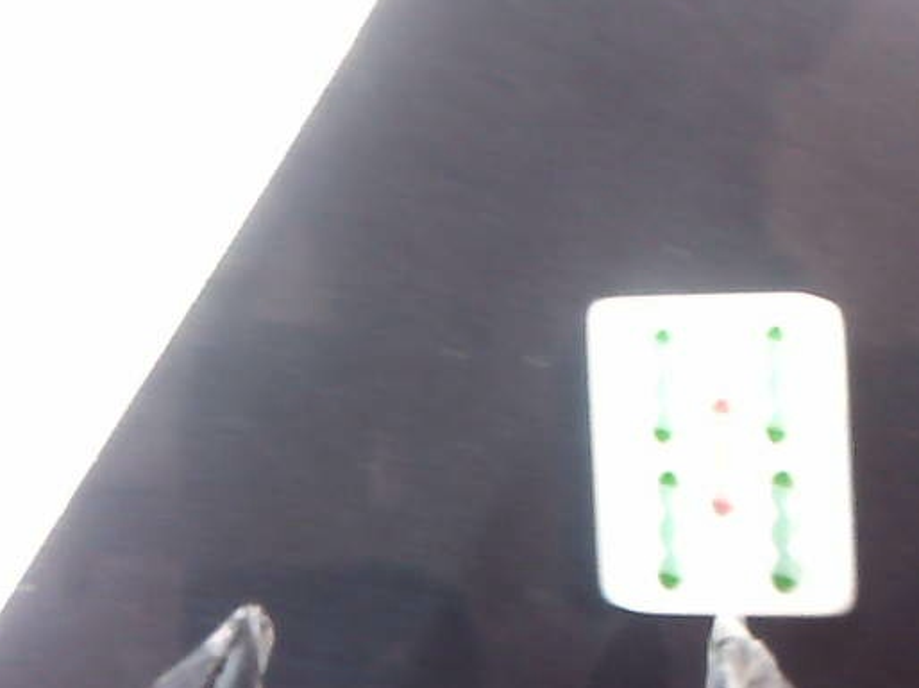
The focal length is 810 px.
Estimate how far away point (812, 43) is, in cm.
13.8
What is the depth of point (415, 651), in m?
0.14
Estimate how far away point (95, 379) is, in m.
0.15
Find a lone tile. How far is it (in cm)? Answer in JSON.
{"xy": [723, 453], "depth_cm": 11.6}
